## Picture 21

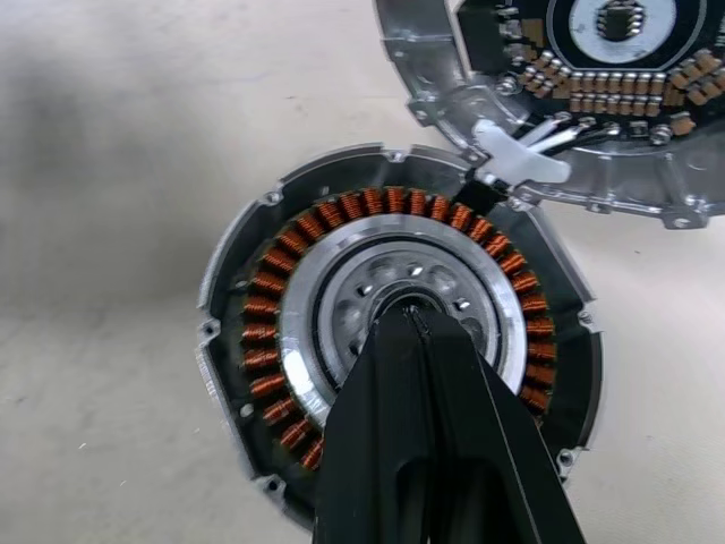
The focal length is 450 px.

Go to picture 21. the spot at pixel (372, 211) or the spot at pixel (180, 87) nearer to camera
The spot at pixel (372, 211)
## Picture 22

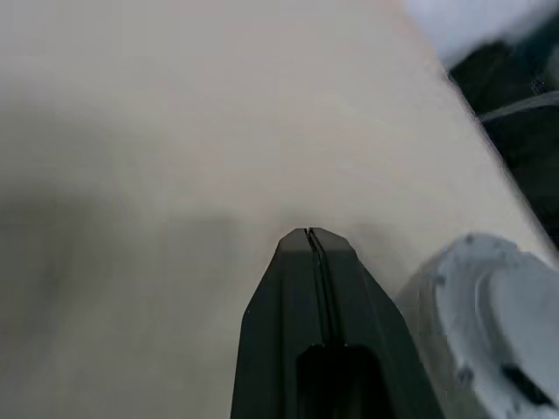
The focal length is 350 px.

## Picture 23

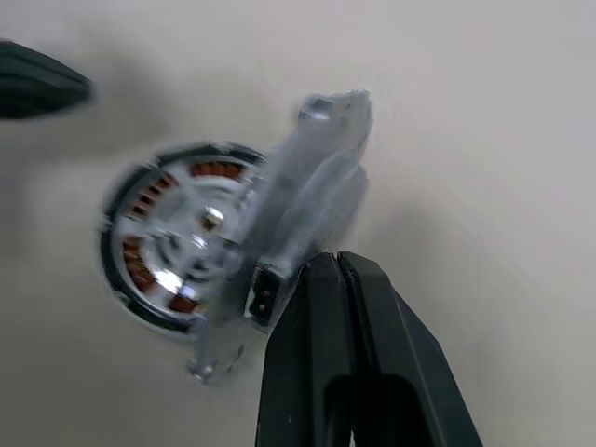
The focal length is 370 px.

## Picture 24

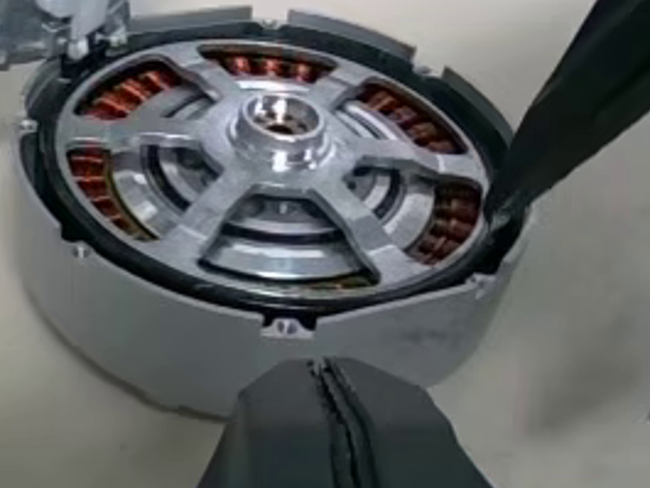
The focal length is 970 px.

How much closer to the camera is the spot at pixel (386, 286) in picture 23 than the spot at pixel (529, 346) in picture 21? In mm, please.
38 mm
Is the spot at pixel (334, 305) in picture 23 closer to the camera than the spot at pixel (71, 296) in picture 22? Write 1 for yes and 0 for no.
1
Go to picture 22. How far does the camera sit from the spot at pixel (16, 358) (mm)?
86 mm
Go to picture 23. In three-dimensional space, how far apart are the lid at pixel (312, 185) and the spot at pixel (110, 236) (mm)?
107 mm
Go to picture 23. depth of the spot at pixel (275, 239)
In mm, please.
90 mm
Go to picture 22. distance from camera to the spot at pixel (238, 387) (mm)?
55 mm
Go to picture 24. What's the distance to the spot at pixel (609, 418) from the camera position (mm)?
174 mm
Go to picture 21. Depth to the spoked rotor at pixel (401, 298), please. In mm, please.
108 mm
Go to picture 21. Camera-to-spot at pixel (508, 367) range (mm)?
107 mm
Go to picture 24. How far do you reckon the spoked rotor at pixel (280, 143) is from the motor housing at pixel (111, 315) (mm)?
46 mm
